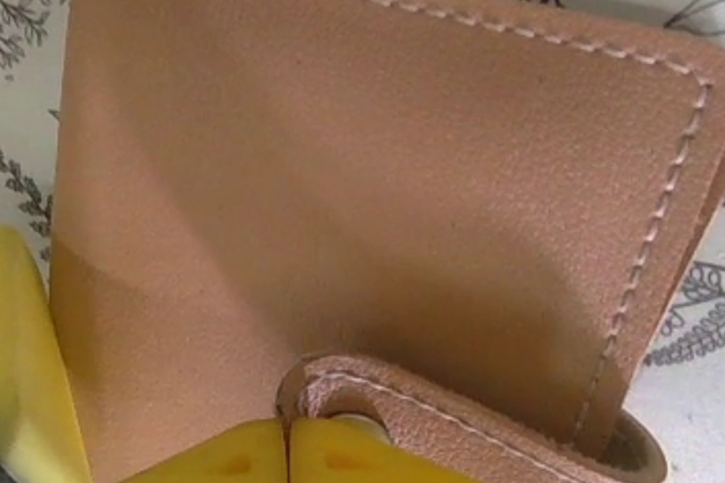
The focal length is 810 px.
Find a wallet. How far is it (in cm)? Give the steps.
Position in the image: (415, 206)
Edge pixels: (57, 186), (661, 318)
Size in pixels = √((661 - 57)² + (318 - 186)²) = 618 px
Real size ≈ 7.6 cm
Distance from the camera = focal length × real size / size in pixels = 810 × 7.6 / 618 = 10.0 cm
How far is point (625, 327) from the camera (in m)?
0.09
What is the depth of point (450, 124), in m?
0.09
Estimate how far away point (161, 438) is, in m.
0.11
